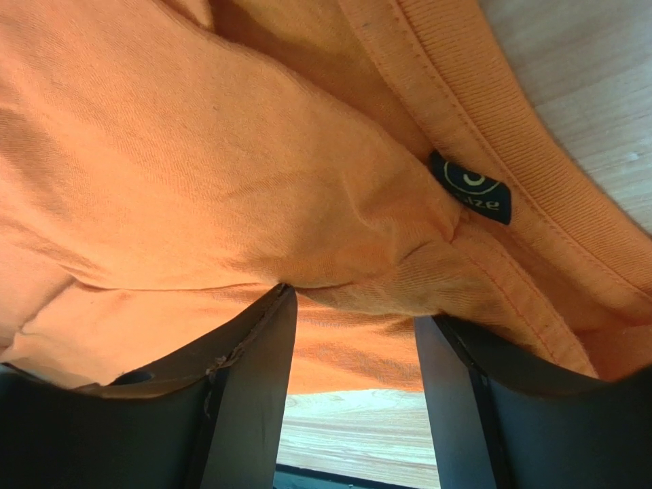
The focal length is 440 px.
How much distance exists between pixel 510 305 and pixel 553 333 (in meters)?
0.016

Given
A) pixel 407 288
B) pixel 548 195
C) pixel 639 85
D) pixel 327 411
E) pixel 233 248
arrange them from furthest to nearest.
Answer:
pixel 327 411, pixel 233 248, pixel 407 288, pixel 548 195, pixel 639 85

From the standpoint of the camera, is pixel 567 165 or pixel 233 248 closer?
pixel 567 165

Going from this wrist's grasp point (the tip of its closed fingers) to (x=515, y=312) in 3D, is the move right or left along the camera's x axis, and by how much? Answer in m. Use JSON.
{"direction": "right", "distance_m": 0.037}

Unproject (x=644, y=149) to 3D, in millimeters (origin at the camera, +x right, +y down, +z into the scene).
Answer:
(65, -19, 84)

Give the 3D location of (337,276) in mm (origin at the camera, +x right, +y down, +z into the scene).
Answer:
(4, 10, 137)

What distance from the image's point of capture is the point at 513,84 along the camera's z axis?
0.274ft

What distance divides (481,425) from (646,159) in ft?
0.212

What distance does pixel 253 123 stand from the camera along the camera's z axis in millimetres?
111

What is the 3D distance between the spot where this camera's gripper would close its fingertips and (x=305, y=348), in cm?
5.2

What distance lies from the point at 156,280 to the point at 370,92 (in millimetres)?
135

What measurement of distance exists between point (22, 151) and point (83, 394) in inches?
5.95

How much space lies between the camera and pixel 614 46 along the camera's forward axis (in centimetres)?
7.2

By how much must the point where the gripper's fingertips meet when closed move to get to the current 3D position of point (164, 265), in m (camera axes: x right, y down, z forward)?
(-0.073, -0.009, 0.029)

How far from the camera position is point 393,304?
0.129 m

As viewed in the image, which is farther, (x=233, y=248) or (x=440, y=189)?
(x=233, y=248)

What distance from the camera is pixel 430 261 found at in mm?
112

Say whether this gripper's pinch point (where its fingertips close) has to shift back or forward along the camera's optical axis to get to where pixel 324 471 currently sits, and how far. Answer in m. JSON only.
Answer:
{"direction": "forward", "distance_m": 0.300}

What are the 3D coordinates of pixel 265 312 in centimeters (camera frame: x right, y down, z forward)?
(-1.6, 1.8, 11.7)

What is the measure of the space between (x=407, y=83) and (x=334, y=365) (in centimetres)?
12.8

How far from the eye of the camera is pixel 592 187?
94 mm

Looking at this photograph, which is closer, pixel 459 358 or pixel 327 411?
pixel 459 358

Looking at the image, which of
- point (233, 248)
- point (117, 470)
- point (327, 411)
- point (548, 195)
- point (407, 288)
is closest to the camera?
point (117, 470)

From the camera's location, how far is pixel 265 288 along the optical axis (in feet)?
0.568

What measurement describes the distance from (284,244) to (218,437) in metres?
0.075

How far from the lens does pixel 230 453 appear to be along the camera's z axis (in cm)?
7.8

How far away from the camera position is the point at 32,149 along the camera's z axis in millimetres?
158
